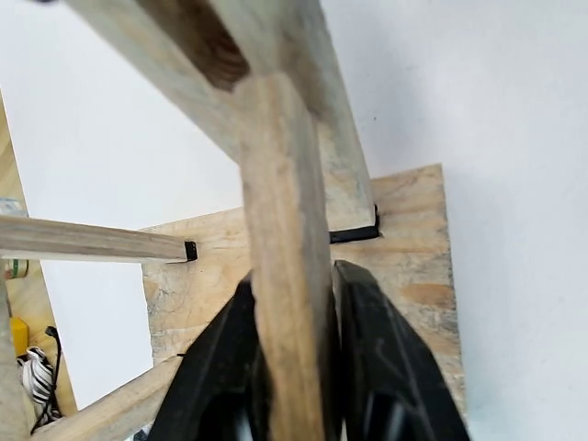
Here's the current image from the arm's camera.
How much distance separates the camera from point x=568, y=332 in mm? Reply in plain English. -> I'd estimate 127 millimetres.
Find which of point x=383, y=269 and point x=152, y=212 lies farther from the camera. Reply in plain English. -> That would be point x=152, y=212.
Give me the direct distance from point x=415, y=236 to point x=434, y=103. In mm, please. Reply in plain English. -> They're about 74 millimetres apart.
